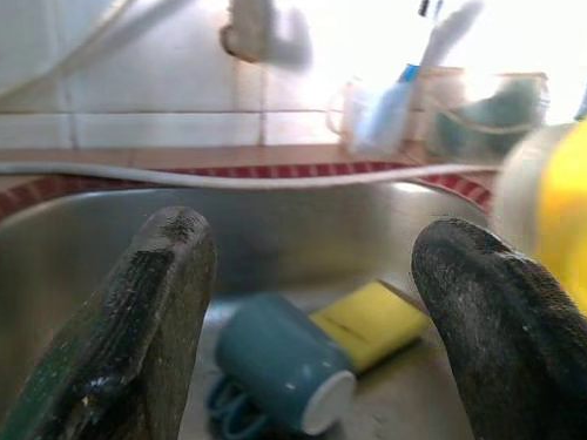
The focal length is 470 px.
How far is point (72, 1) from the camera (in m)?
0.414
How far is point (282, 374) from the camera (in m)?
0.348
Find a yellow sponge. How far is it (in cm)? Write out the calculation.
Pixel: (370, 323)
Edges: (353, 292), (391, 353)
Size in the image = sqrt((391 - 353)^2 + (353 - 292)^2) = 72 px
Actual size ≈ 7.1 cm
Depth = focal length * actual size / size in the image = 470 * 7.1 / 72 = 46.3 cm
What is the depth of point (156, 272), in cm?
7.1
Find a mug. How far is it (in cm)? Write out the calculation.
Pixel: (290, 378)
Edges: (223, 433), (320, 330)
Size in the image = sqrt((320 - 223)^2 + (433 - 330)^2) = 141 px
Actual size ≈ 10.7 cm
Depth = focal length * actual size / size in the image = 470 * 10.7 / 141 = 35.7 cm
